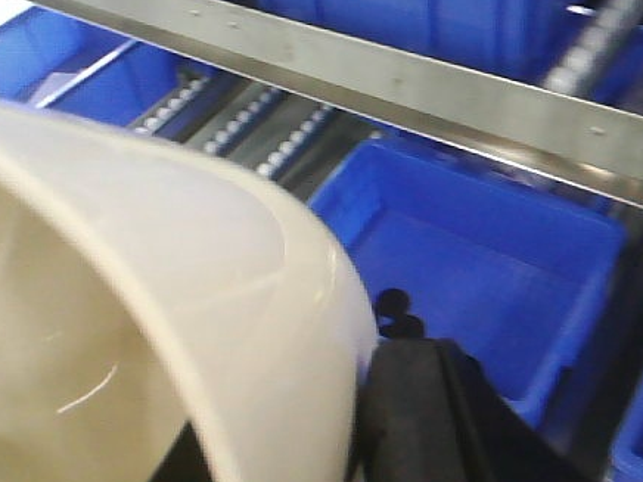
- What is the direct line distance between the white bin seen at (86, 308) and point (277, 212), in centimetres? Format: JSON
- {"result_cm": 7}
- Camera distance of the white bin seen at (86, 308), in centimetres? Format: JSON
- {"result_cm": 17}
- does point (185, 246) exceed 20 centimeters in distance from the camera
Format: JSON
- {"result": false}
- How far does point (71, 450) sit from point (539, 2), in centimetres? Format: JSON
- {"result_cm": 57}
